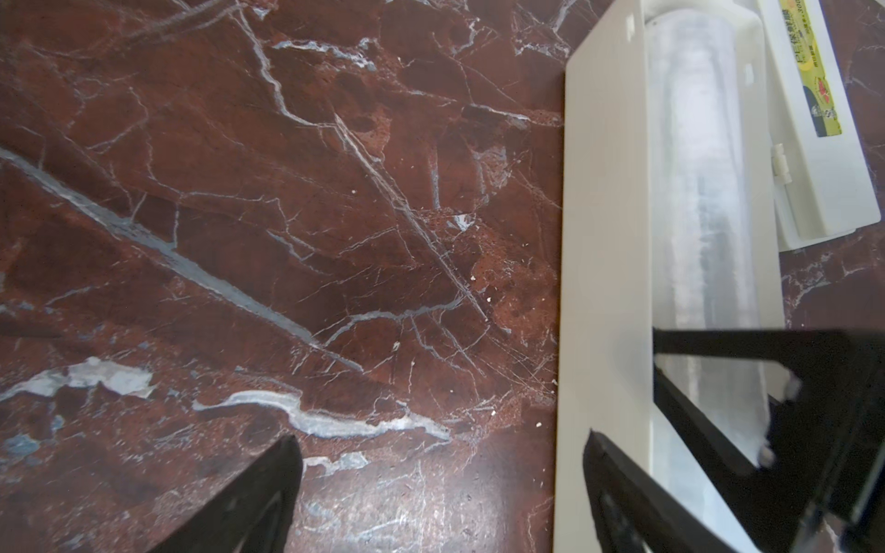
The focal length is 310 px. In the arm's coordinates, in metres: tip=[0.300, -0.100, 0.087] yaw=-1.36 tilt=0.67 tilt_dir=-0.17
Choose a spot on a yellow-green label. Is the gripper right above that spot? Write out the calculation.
Yellow-green label: pixel (806, 54)
Spot straight below the gripper: (401, 395)
Error right in the image ≈ 0.312 m
Error up in the image ≈ 0.232 m
Image right, in the arm's axes = (cos(yaw), sin(yaw)) = (cos(-1.36), sin(-1.36)) = (0.209, -0.978)
Image up, in the arm's axes = (-sin(yaw), cos(yaw)) = (0.978, 0.209)
Move = error right × image right + error up × image up = 0.312 × (0.209, -0.978) + 0.232 × (0.978, 0.209) = (0.292, -0.257) m
Target = tip + move = (0.300, -0.100) + (0.292, -0.257) = (0.592, -0.357) m
Distance to move = √(0.292² + (-0.257)²) = 0.389 m
Lined up (within 0.02 m)? 0.389 ≥ 0.02, so no
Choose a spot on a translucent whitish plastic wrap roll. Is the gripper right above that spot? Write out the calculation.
Translucent whitish plastic wrap roll: pixel (702, 260)
Spot straight below the gripper: (401, 395)
Error right in the image ≈ 0.163 m
Error up in the image ≈ 0.069 m
Image right, in the arm's axes = (cos(yaw), sin(yaw)) = (cos(-1.36), sin(-1.36)) = (0.209, -0.978)
Image up, in the arm's axes = (-sin(yaw), cos(yaw)) = (0.978, 0.209)
Move = error right × image right + error up × image up = 0.163 × (0.209, -0.978) + 0.069 × (0.978, 0.209) = (0.102, -0.145) m
Target = tip + move = (0.300, -0.100) + (0.102, -0.145) = (0.402, -0.245) m
Distance to move = √(0.102² + (-0.145)²) = 0.177 m
Lined up (within 0.02 m)? 0.177 ≥ 0.02, so no
